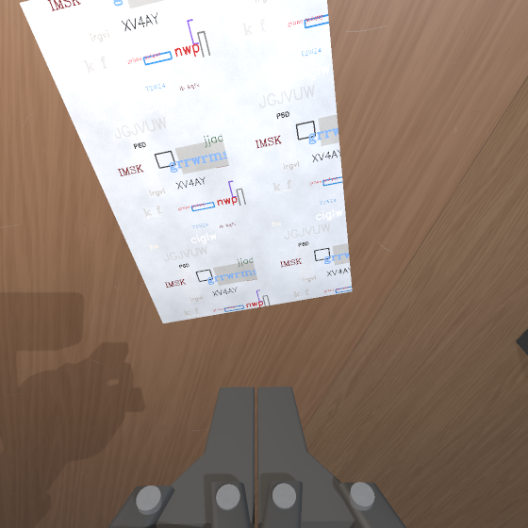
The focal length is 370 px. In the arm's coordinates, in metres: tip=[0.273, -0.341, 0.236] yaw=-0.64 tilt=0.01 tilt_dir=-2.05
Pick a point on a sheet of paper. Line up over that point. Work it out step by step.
Sheet of paper: pixel (209, 142)
Spot straight below the gripper: (254, 150)
Gap right in the picture ≈ -0.037 m
Gap up in the picture ≈ 0.006 m
Picture right, in the arm's axes = (cos(yaw), sin(yaw)) = (cos(-0.64), sin(-0.64)) = (0.802, -0.597)
Picture up, in the arm's axes = (-sin(yaw), cos(yaw)) = (0.597, 0.802)
Move = gap right × picture right + gap up × picture up = -0.037 × (0.802, -0.597) + 0.006 × (0.597, 0.802) = (-0.026, 0.027) m
New position = tip + move = (0.273, -0.341) + (-0.026, 0.027) = (0.247, -0.314) m
Distance to move = √((-0.026)² + 0.027²) = 0.037 m
Lined up before the move (within 0.02 m)? 0.037 ≥ 0.02, so no
